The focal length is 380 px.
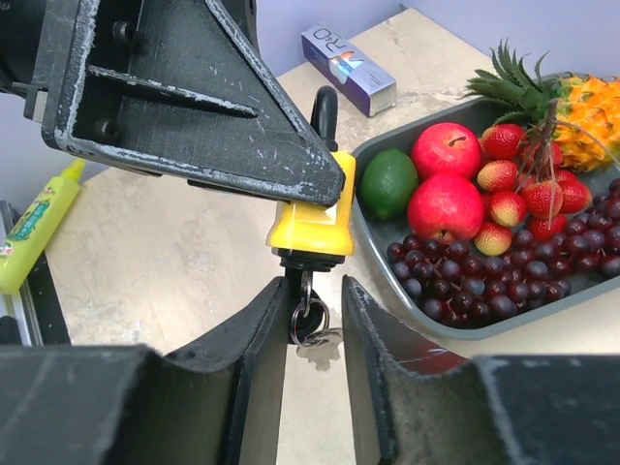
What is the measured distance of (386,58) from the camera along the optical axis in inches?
24.11

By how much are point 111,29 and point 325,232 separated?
3.44 inches

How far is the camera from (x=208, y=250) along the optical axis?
0.481 metres

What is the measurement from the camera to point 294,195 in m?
0.115

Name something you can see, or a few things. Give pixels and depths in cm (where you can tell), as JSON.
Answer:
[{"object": "fruit tray", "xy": [465, 331], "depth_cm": 33.4}, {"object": "key", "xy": [306, 282], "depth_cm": 13.7}, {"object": "ring", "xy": [309, 325]}]

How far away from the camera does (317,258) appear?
0.124 m

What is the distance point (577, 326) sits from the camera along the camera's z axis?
1.256 feet

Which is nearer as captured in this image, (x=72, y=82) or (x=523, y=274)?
(x=72, y=82)

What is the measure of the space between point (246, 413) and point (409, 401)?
0.030 meters

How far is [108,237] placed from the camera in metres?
0.509

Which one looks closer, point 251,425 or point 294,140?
point 251,425

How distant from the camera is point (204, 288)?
456 mm

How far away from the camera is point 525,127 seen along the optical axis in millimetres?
437

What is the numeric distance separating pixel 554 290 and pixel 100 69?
16.01 inches

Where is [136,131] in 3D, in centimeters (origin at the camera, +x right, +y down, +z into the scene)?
(-5.7, -3.4, 11.8)

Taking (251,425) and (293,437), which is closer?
(251,425)

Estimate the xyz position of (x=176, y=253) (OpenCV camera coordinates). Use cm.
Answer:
(-18.0, 1.9, 48.5)

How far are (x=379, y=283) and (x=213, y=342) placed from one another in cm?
36.2
